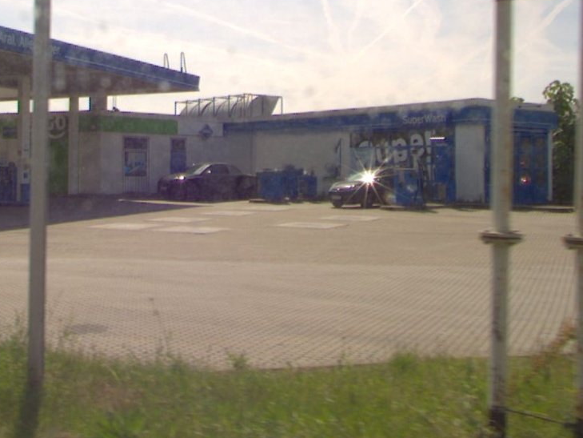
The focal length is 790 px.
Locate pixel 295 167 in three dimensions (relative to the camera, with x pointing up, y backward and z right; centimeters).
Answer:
(216, -3458, 9)

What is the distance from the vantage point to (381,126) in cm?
3387

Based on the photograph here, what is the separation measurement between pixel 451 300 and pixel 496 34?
7990mm

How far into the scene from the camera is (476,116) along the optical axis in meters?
30.6

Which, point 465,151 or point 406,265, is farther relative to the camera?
point 465,151

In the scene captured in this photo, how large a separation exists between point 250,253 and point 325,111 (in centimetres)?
2171

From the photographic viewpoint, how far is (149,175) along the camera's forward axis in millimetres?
37692

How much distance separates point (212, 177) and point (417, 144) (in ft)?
30.9

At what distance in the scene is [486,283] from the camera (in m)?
12.9

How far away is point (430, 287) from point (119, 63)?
19515 millimetres

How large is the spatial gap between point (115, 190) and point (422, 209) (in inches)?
593

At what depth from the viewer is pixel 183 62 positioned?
114 ft

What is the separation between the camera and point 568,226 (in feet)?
78.2

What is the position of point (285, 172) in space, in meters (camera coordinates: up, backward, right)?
(1.93, -34.09, -0.34)

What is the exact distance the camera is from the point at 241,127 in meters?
40.4

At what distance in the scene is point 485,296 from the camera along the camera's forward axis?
11.8 meters

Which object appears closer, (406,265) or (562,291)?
(562,291)

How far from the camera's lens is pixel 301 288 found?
456 inches

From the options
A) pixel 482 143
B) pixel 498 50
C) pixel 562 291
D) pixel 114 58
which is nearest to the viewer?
pixel 498 50

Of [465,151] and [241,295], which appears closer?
[241,295]

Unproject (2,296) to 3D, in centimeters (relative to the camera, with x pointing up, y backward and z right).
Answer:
(-96, -958, -363)

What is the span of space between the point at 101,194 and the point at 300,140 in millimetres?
9660

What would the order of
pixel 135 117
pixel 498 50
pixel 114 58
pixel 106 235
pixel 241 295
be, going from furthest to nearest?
pixel 135 117
pixel 114 58
pixel 106 235
pixel 241 295
pixel 498 50
